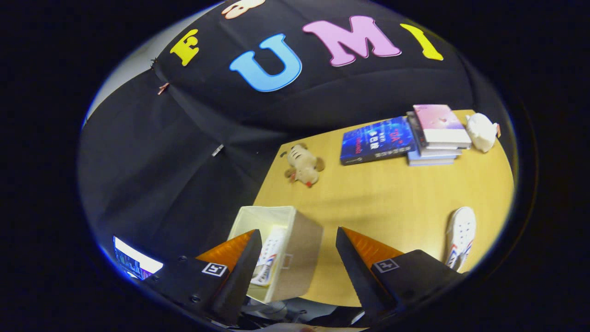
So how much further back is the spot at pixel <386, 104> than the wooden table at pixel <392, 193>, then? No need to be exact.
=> About 20 centimetres.
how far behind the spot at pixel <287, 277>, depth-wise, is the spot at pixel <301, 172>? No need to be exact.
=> About 33 centimetres.
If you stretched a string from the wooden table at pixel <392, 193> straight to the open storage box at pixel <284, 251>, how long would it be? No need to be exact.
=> About 33 centimetres.
